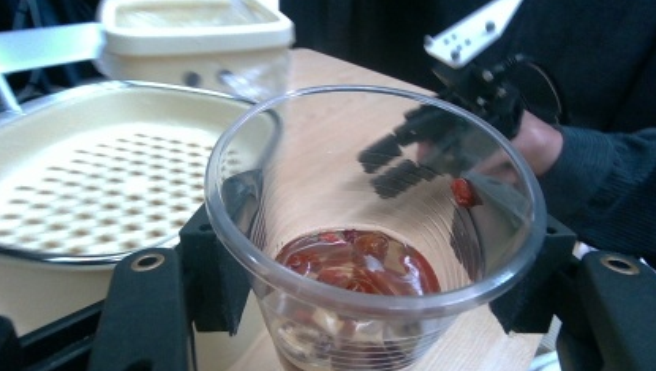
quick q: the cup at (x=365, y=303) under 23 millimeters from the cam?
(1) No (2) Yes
1

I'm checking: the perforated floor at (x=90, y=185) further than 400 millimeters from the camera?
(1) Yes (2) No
2

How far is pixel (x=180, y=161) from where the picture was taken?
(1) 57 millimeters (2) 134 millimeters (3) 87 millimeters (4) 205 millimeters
4

